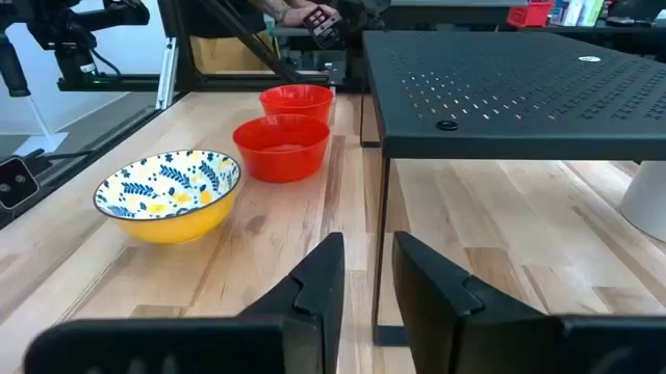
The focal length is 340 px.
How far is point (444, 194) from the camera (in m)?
0.38
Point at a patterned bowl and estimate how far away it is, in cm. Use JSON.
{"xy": [168, 196], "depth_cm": 34.6}
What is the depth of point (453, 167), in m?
0.43
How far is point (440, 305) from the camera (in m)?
0.07
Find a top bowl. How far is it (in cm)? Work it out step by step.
Pixel: (295, 99)
Opposite edges: (260, 96), (330, 106)
Span in the image = √((330 - 260)² + (106 - 96)²) = 71 px
Physical span ≈ 10.8 cm
Distance from the camera = focal length · physical span / span in the image = 340 · 10.8 / 71 = 51.7 cm
